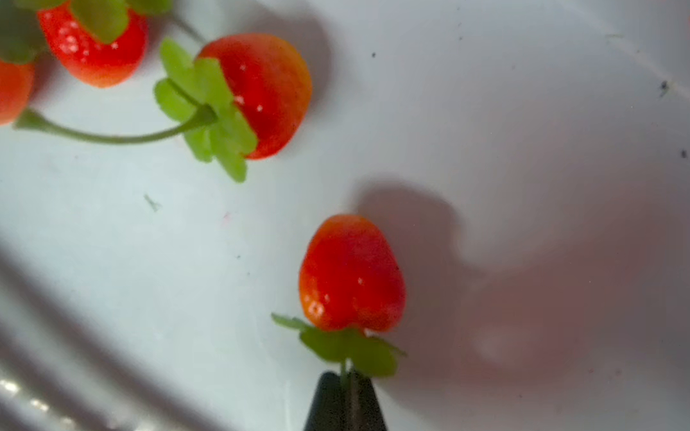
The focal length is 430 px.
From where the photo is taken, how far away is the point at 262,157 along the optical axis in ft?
0.302

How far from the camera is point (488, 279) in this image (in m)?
0.109

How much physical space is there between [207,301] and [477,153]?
75 millimetres

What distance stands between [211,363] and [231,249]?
0.028 meters

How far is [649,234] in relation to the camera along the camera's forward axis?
0.106 metres

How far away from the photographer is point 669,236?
0.105 m

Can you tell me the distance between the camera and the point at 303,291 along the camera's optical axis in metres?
0.097

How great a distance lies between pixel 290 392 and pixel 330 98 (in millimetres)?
69

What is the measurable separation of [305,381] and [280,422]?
12mm

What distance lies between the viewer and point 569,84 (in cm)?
10.0

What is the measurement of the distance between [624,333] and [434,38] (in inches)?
3.21

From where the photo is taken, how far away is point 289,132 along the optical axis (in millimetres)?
92

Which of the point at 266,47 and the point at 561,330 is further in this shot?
the point at 561,330

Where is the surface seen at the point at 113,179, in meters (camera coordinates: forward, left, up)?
(0.107, 0.057, 0.009)

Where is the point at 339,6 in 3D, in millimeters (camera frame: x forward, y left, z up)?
(98, 1, 47)

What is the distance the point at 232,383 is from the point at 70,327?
4.3 cm

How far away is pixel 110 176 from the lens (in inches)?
4.22

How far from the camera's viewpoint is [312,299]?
0.314ft

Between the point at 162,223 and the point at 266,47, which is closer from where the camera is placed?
the point at 266,47

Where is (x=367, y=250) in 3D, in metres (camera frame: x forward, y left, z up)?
(0.096, -0.005, -0.006)
